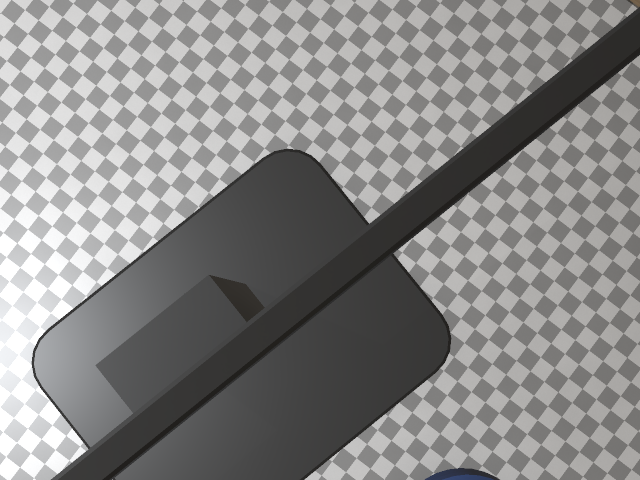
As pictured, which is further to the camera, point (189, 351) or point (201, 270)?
point (201, 270)

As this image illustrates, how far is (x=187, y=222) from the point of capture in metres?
0.715

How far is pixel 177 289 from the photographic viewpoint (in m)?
0.713

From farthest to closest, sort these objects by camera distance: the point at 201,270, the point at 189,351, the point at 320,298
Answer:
the point at 201,270, the point at 189,351, the point at 320,298

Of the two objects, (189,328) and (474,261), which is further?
(474,261)

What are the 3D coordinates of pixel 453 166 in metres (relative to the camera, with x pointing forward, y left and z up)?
(0.256, -0.029, 0.016)

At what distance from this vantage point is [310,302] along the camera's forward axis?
0.833 ft

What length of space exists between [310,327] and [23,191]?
0.649 feet

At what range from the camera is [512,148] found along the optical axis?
0.256m

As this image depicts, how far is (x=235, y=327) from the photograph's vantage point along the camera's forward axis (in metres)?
0.443

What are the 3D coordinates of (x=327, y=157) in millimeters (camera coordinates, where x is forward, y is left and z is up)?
(728, -5, 52)

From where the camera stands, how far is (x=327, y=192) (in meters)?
0.717

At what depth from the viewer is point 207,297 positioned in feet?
1.456

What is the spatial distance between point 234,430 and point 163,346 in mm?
277

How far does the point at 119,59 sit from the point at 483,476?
33.9cm

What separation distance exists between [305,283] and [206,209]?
467mm

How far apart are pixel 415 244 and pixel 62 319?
222mm

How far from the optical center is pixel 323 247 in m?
0.716

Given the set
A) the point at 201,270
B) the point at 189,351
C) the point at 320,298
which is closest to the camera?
the point at 320,298

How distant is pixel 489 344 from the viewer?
0.724 meters

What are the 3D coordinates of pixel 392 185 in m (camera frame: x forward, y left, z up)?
(0.728, -0.045, 0.034)

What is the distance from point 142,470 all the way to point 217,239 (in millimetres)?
148
